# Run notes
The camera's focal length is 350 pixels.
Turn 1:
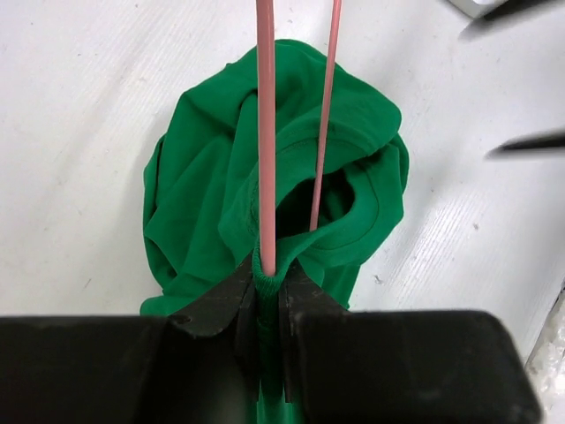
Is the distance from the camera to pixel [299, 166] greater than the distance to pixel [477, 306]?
No.
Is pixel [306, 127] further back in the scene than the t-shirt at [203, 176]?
No.
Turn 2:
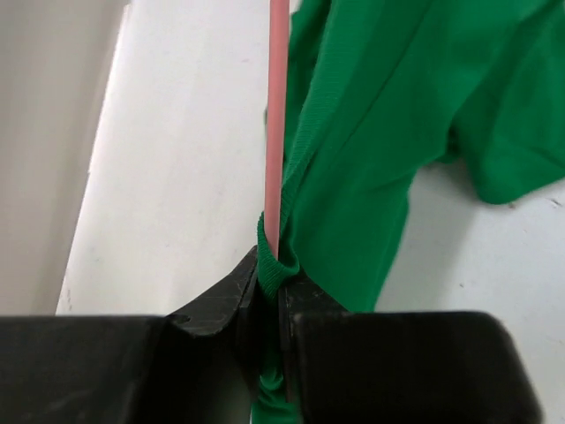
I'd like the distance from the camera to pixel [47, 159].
About 0.464 m.
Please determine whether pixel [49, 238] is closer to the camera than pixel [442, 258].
No.
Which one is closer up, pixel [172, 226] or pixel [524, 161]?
Pixel [524, 161].
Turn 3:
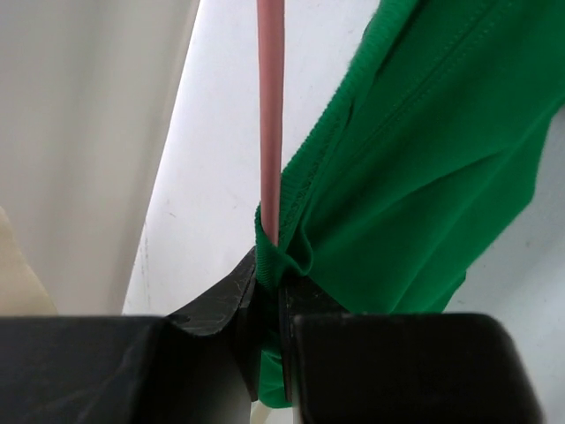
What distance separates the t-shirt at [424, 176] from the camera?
About 0.179 m.
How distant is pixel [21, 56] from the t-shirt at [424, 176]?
About 0.428 m.
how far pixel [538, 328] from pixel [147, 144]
About 0.500 m.
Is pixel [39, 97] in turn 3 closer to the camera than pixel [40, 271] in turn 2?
Yes.
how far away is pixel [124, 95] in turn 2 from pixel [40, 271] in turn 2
About 0.290 m.
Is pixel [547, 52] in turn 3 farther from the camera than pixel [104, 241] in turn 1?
No.
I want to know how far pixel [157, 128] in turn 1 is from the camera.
About 0.342 m.
